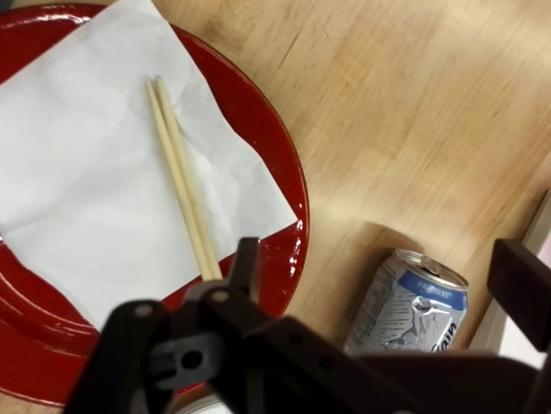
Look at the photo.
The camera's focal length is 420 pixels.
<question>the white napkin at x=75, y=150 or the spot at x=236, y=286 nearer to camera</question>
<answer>The spot at x=236, y=286.</answer>
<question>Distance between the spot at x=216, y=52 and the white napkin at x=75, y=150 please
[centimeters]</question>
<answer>Approximately 11 centimeters.</answer>
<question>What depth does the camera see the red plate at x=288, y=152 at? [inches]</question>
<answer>Approximately 10 inches.</answer>
